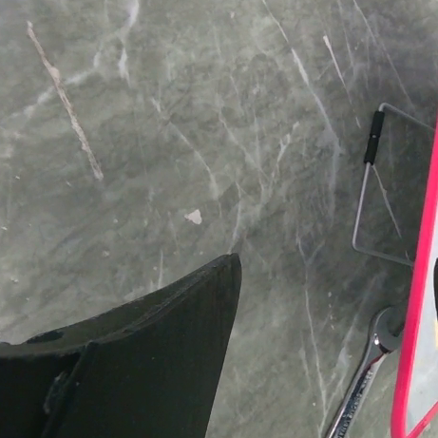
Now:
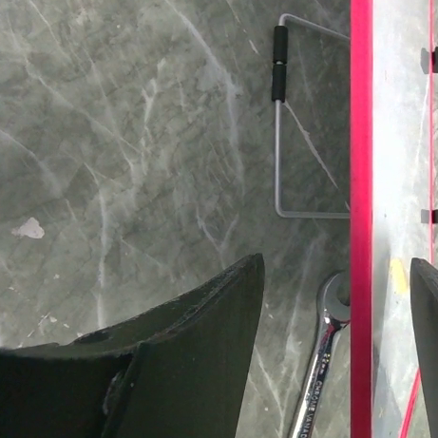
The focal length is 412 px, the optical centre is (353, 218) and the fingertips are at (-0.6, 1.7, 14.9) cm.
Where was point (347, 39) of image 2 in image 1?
[427, 126]
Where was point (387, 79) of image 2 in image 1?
out of view
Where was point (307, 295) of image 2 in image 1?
[363, 318]
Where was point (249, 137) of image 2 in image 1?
[343, 185]
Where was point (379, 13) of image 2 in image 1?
out of view
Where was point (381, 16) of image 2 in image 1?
out of view
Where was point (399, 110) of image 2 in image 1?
out of view
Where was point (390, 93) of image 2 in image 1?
out of view
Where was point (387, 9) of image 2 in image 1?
out of view
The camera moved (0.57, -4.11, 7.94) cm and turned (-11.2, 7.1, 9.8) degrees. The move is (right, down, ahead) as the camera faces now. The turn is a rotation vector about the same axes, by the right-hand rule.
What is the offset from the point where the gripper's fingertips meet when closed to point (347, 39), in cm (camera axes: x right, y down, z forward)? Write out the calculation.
Match in image 1: (427, 126)
Lens distortion: small
Corrected for the turn = (427, 126) rotated by (11.2, -7.1, -9.8) degrees = (354, 31)
Disparity in y = 31 - 39 = -8 px, too small to triangulate
Depth ≈ 35.3 cm
Right of the camera = (x - centre x) · depth / focal length = (347 - 353) · 35.3 / 412 = -0.5 cm
Down from the camera = (y - centre y) · depth / focal length = (39 - 218) · 35.3 / 412 = -15.3 cm
Offset = (right, down, depth) - fingertips = (-0.5, -15.3, 35.3) - (-0.6, 1.7, 14.9) = (0.1, -17.0, 20.4) cm
If I closed now, would that point be between the fingertips? no
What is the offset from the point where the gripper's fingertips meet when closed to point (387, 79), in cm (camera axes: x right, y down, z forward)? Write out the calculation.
Match in image 1: out of view, so can't triangulate
Depth ≈ 14.1 cm
Right of the camera = (x - centre x) · depth / focal length = (387 - 353) · 14.1 / 412 = 1.2 cm
Down from the camera = (y - centre y) · depth / focal length = (79 - 218) · 14.1 / 412 = -4.8 cm
Offset = (right, down, depth) - fingertips = (1.2, -4.8, 14.1) - (-0.6, 1.7, 14.9) = (1.8, -6.5, -0.8) cm
If I closed now, would that point be between the fingertips? no
